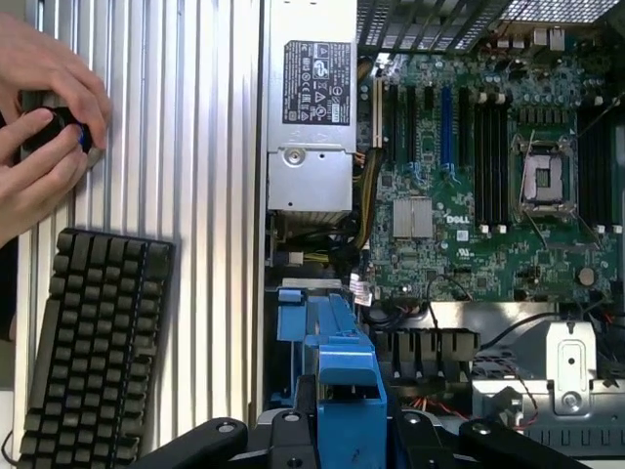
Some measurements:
- deeper object, the spot at x=532, y=401 vs the spot at x=170, y=379: The spot at x=170, y=379
- spatial distance the spot at x=79, y=275 to the spot at x=532, y=401: 44.5 centimeters
- farther one between the spot at x=265, y=98 and the spot at x=79, y=275: The spot at x=79, y=275
- the spot at x=234, y=310 depth estimate: 44.4 centimeters
- the spot at x=568, y=113 distance from viewpoint: 43.9 centimeters
- the spot at x=175, y=137 depth estimate: 44.6 centimeters
- 3D dist the spot at x=170, y=379 to the spot at x=175, y=137: 28.0 centimeters
